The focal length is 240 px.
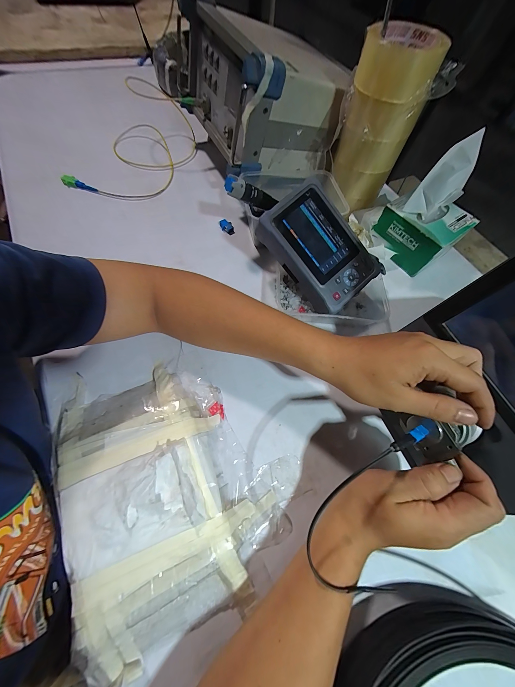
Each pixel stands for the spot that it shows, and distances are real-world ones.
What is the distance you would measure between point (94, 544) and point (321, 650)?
203 millimetres

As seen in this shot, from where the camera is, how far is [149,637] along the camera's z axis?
20.8cm

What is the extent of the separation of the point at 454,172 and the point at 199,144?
0.518 metres

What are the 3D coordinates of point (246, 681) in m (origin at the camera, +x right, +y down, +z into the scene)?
(-0.008, 0.246, 0.173)

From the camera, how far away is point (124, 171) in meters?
0.519

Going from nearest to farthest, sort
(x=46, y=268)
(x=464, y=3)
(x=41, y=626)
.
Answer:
(x=46, y=268) → (x=41, y=626) → (x=464, y=3)

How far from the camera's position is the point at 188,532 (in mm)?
225

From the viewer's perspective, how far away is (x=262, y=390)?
0.327 m

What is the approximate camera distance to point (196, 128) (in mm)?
533

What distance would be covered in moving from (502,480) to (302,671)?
0.758 ft

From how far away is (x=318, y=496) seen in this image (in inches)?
10.89

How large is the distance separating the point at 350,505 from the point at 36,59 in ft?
3.816

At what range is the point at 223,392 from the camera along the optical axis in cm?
31.9

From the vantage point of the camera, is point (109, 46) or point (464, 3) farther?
point (464, 3)

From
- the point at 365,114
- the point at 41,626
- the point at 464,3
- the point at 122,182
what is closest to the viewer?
the point at 41,626

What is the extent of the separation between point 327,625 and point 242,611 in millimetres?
91

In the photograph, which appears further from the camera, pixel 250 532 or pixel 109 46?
pixel 109 46

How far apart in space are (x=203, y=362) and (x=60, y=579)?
0.278 metres

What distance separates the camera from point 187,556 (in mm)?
219

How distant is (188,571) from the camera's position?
21.6cm

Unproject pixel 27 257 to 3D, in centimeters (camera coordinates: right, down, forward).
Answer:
(-19.1, -7.2, 19.7)

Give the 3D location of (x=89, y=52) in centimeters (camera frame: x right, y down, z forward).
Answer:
(-43.6, -75.8, 61.7)
